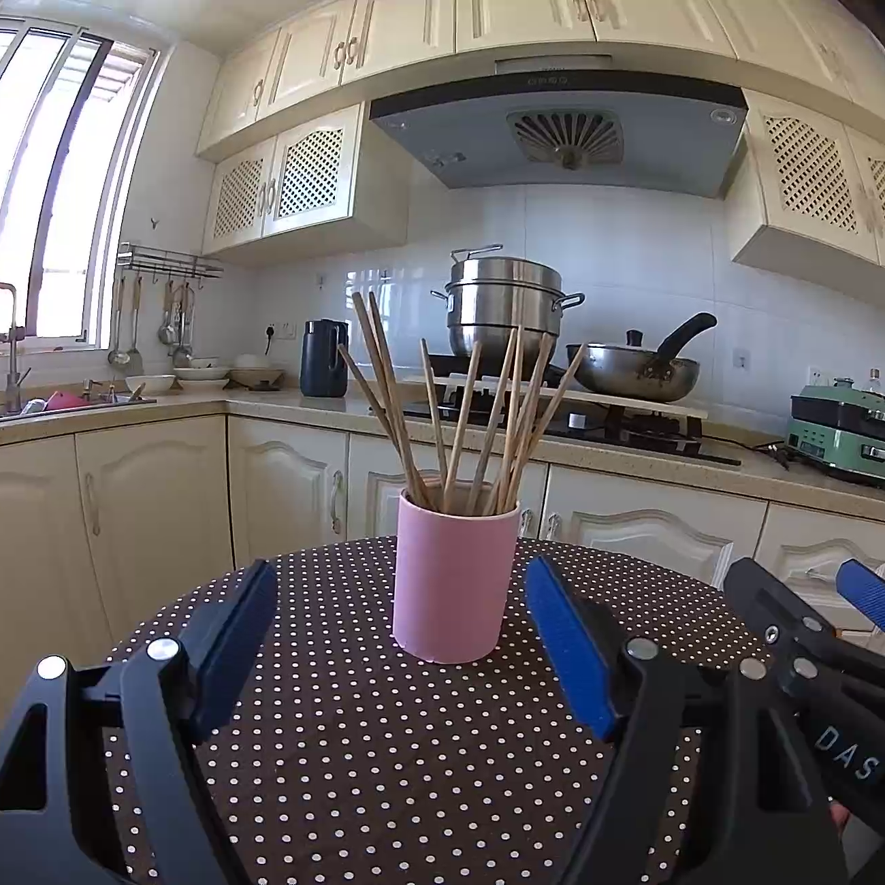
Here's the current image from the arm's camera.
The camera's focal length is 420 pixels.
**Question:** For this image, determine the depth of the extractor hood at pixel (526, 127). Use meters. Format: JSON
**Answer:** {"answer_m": 0.797}

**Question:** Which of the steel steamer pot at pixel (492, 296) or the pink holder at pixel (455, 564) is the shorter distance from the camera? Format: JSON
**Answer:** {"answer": "pink holder"}

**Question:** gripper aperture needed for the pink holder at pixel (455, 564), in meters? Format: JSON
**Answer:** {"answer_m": 0.074}

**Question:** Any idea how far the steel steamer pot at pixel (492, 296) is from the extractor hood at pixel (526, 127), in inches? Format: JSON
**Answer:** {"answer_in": 20.2}

